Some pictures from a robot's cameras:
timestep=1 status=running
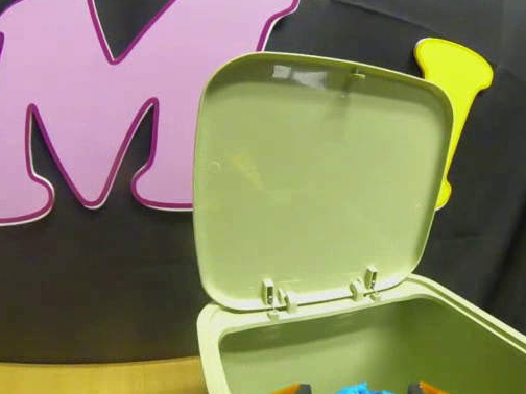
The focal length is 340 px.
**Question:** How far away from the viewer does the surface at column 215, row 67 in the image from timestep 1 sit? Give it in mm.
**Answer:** Approximately 329 mm.

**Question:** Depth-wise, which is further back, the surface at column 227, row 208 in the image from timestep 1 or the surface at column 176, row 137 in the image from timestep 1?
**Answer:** That's the surface at column 176, row 137 in the image from timestep 1.

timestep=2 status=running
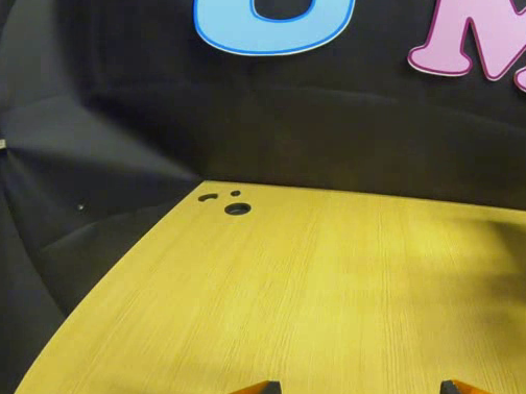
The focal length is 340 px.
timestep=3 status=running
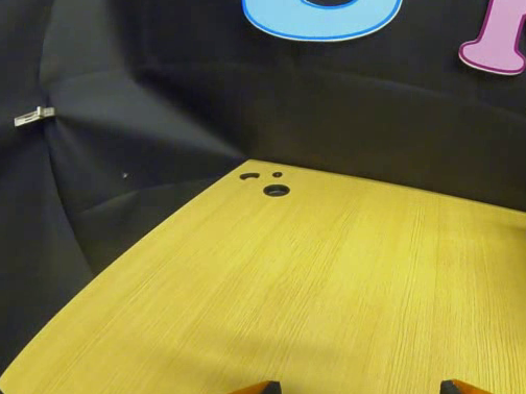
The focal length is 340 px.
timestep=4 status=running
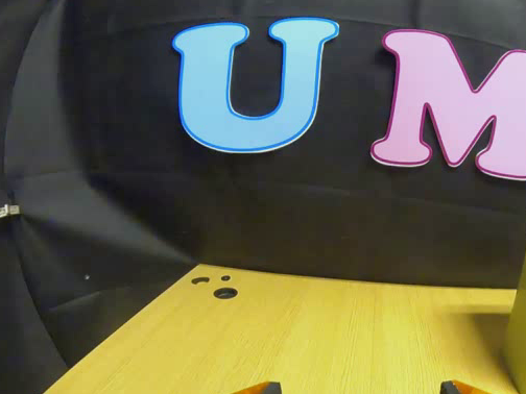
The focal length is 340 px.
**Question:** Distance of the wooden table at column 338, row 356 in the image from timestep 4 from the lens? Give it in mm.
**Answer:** About 462 mm from the camera.

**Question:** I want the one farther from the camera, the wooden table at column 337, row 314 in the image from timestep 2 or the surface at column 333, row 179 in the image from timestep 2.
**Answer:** The surface at column 333, row 179 in the image from timestep 2 is farther.

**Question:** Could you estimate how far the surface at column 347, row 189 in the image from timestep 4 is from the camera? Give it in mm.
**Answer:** Close to 644 mm.

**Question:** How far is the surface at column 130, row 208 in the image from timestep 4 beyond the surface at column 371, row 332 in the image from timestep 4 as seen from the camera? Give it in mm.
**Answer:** About 259 mm further away.

